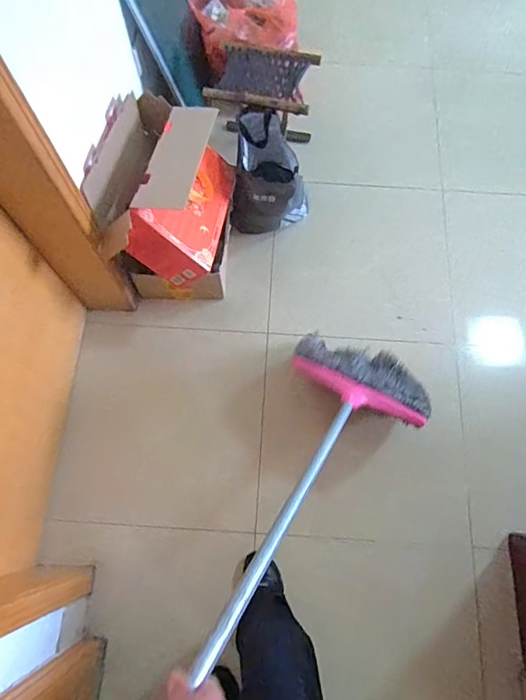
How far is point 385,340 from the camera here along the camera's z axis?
1370mm

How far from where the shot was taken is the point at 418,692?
1.146 metres

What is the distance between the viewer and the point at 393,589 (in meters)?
1.255

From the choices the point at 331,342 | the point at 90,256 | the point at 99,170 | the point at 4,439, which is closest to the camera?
the point at 4,439

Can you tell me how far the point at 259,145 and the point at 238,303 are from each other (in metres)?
0.482

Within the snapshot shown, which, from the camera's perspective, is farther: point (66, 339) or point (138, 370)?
point (138, 370)

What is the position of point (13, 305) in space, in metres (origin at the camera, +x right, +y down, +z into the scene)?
(-0.533, -0.096, 0.968)

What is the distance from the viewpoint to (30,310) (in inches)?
39.83

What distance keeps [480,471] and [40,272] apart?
1250 millimetres

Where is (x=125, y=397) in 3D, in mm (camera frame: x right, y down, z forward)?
(-429, 148, 1414)

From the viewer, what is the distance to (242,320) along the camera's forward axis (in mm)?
1437

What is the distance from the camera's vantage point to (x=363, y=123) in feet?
6.243

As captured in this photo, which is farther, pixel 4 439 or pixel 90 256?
pixel 90 256

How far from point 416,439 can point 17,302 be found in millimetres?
1089

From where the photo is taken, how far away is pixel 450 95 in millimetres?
1832

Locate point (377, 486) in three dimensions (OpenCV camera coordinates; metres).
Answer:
(0.340, 0.406, 1.335)

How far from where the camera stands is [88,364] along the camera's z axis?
4.521ft

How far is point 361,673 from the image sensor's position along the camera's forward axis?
1.209 m

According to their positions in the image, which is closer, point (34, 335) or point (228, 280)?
point (34, 335)

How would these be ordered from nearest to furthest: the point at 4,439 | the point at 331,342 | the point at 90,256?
the point at 4,439, the point at 90,256, the point at 331,342

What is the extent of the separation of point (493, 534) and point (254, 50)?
1.509m

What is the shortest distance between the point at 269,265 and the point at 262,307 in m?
0.139

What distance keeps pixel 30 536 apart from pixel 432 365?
1.167 metres
